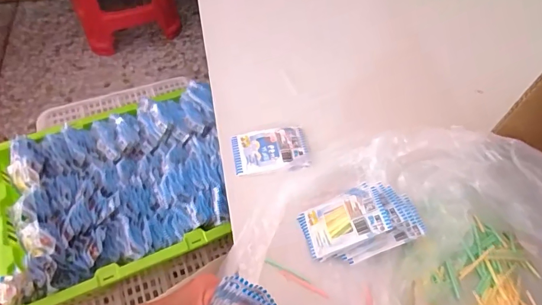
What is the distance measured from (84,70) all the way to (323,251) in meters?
1.319

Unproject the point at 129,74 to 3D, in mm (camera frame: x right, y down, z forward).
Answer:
(-539, -300, 1488)

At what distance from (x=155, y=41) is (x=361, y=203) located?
52.33 inches

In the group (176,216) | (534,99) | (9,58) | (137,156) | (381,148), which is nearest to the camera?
(534,99)

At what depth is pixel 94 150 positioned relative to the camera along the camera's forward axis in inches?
30.22

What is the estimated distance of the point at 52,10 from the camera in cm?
156.5

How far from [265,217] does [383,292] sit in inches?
6.58

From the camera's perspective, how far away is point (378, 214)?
1.532 ft

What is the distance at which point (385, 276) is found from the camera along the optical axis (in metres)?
0.461

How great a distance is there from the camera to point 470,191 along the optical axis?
1.445ft

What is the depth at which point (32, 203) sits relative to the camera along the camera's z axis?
0.680 metres

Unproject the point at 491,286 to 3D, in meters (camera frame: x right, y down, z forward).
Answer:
(0.263, 0.160, 0.464)

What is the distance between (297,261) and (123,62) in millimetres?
1279

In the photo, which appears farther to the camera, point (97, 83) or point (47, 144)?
point (97, 83)

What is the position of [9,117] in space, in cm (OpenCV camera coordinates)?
(-91.0, -12.3, 135.6)

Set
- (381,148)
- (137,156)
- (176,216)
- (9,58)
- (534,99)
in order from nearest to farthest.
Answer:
(534,99)
(381,148)
(176,216)
(137,156)
(9,58)

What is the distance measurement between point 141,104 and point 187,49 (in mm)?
833

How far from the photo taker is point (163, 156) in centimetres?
79.4

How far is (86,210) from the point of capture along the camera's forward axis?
69.4cm

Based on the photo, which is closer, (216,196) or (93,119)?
(216,196)

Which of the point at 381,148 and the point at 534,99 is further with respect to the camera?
the point at 381,148

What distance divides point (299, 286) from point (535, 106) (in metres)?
0.343

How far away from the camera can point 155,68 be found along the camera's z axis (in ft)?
4.939
